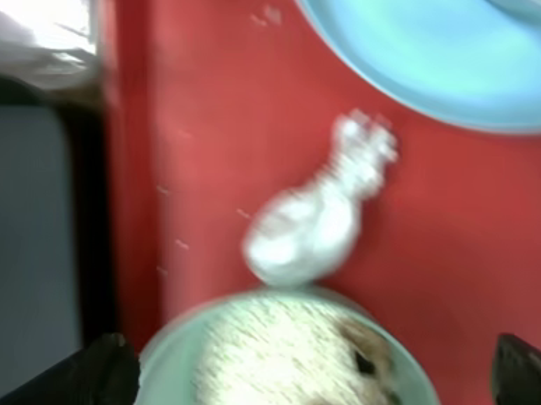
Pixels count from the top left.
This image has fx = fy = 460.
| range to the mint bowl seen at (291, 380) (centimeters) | 20.3 |
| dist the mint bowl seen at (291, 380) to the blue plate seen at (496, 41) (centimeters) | 16.8 |
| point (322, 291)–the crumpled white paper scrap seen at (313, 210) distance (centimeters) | 4.4 |
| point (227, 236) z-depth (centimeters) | 20.8 |
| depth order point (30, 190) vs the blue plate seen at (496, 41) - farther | point (30, 190) |
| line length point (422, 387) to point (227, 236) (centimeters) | 10.6 |
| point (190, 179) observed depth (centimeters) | 20.6 |
